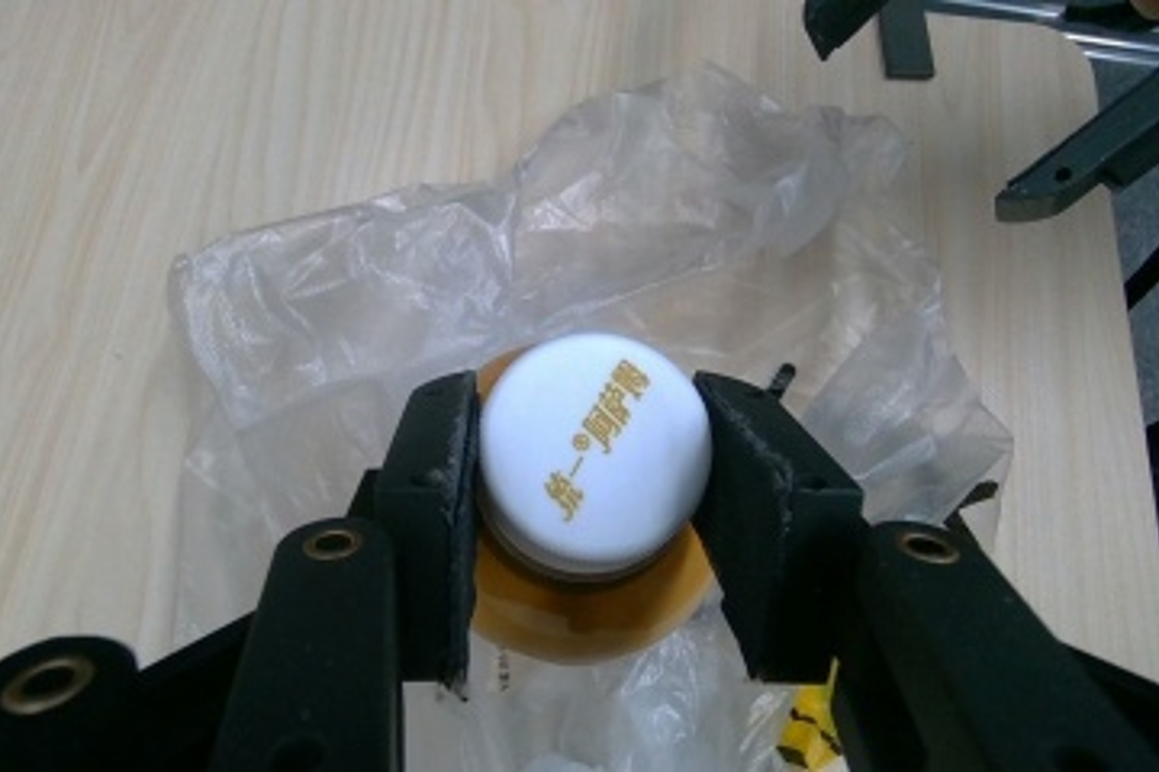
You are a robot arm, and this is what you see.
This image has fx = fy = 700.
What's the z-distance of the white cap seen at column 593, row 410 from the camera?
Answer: I'd estimate 9.1 centimeters.
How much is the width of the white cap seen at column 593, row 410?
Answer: That'd be about 3.0 centimeters.
